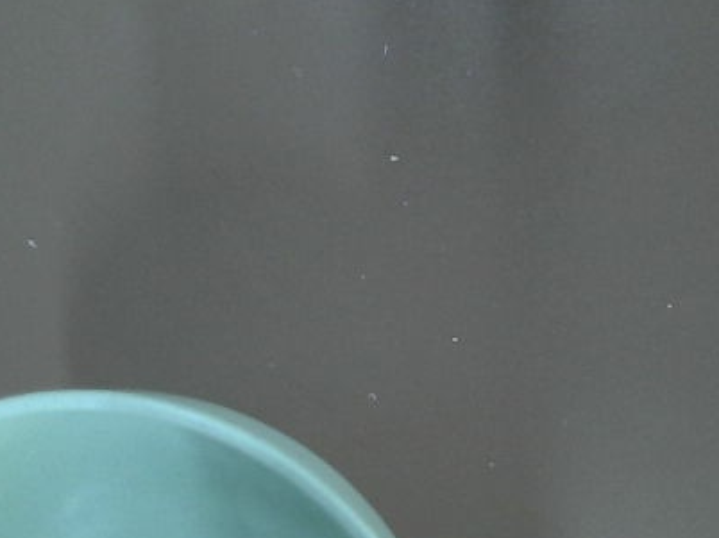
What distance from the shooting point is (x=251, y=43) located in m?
0.29

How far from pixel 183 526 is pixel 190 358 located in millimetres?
96

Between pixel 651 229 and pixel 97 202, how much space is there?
194 millimetres

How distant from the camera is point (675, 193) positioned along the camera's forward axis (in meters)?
0.27

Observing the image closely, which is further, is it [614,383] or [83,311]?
[83,311]

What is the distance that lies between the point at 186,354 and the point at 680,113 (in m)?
0.19

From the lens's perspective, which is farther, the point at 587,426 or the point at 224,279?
the point at 224,279

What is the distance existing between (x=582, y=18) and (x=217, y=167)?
0.13 meters

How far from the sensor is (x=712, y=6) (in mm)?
266

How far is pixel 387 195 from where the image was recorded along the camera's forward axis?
284 mm

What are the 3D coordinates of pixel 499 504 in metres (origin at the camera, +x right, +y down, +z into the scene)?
(0.047, 0.079, 0.273)

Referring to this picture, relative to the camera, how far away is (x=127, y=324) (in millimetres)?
300

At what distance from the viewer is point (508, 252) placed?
0.28 m

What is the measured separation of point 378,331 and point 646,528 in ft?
0.36

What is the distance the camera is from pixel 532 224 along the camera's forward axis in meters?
0.27

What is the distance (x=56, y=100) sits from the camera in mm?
308

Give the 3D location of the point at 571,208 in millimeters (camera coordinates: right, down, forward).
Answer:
(70, -20, 272)

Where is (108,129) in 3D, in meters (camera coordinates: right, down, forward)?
(-0.091, -0.050, 0.304)

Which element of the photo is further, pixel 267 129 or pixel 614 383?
pixel 267 129

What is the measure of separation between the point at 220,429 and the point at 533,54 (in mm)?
161

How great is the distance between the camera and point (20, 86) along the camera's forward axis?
31.1cm
